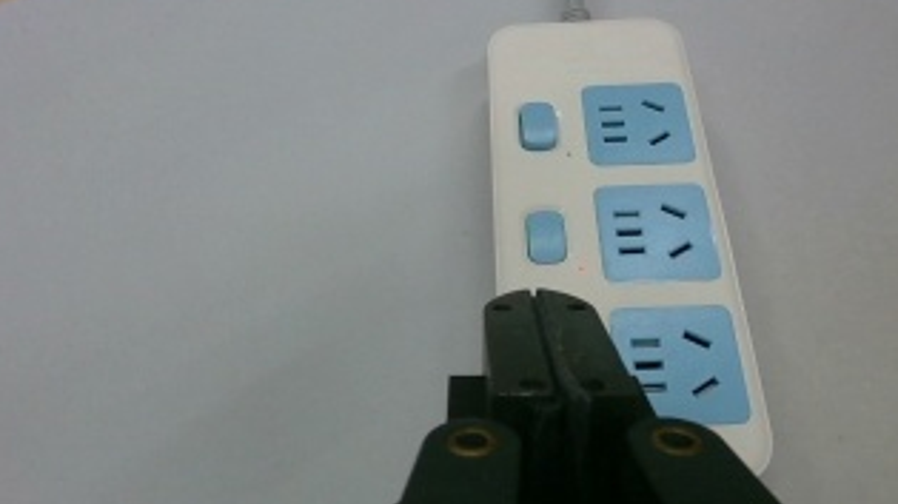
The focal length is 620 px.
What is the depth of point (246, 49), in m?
0.269
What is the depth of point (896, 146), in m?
0.235
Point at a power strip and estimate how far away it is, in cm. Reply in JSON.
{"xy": [608, 214], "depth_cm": 19.0}
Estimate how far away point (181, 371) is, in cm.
20.4
